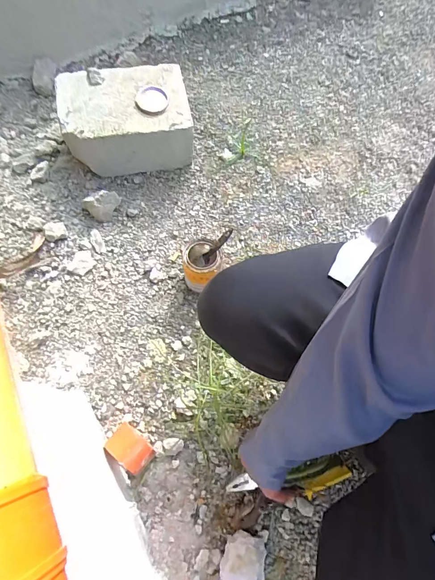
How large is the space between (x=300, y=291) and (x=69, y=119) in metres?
0.623

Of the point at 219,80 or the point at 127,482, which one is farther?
the point at 219,80

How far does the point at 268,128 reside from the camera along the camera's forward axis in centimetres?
90.1

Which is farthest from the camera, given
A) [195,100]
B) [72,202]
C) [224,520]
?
[195,100]

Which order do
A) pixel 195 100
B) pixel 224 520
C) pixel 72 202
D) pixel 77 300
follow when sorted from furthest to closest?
pixel 195 100
pixel 72 202
pixel 77 300
pixel 224 520

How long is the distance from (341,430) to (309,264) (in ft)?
0.648

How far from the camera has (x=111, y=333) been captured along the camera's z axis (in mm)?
702

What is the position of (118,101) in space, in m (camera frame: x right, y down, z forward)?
(-0.212, -0.402, 0.722)

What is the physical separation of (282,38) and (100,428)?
112.7 centimetres

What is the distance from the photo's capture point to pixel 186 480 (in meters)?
0.629

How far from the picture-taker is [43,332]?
0.683 m

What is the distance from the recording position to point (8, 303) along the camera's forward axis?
0.697 m

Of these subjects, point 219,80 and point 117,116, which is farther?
point 219,80

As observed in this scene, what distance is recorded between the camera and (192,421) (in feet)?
2.165

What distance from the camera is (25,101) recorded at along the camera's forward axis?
0.895 meters

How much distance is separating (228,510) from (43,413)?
14.98 inches

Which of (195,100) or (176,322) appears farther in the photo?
(195,100)

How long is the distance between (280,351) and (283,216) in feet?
1.609

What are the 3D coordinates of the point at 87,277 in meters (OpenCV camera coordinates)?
(-0.284, -0.028, 0.741)

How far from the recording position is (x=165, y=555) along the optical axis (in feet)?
1.877

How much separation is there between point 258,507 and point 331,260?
0.454m

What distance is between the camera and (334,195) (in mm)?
868

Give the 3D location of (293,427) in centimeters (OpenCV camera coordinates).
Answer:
(8.3, 15.0, 37.0)
